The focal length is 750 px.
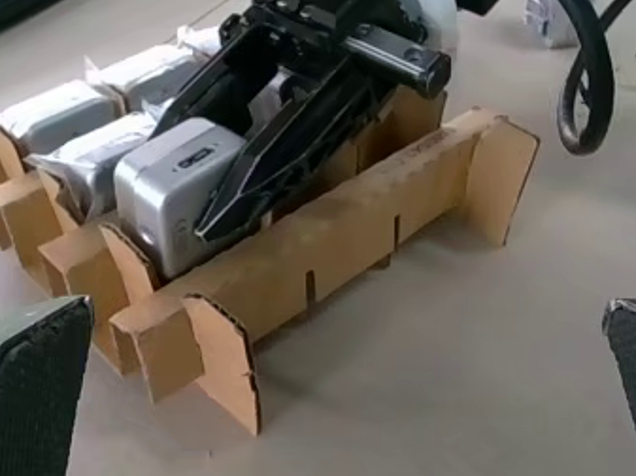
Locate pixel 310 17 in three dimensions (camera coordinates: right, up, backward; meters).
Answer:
(-0.003, 0.067, -0.229)

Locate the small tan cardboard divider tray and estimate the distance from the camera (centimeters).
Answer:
(323,257), 25.5 centimeters

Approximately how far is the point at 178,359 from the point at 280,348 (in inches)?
1.65

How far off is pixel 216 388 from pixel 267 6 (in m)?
0.122

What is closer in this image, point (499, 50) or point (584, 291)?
point (584, 291)

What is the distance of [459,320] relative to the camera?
0.267 metres

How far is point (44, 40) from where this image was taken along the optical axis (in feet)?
1.408

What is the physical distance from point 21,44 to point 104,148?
210 mm

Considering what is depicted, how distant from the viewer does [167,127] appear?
0.244m

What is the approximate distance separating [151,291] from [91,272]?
25 millimetres

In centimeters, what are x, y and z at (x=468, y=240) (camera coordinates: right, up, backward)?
(6.0, -0.2, -30.4)

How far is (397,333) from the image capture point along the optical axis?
261 mm

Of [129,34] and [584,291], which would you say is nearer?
[584,291]

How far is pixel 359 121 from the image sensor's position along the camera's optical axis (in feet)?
0.812

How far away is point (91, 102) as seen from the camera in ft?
0.954

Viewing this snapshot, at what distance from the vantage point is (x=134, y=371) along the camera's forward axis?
0.243m

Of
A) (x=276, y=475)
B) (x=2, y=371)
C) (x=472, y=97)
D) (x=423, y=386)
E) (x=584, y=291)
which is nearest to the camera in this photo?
(x=2, y=371)

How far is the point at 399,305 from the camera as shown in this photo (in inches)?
10.75
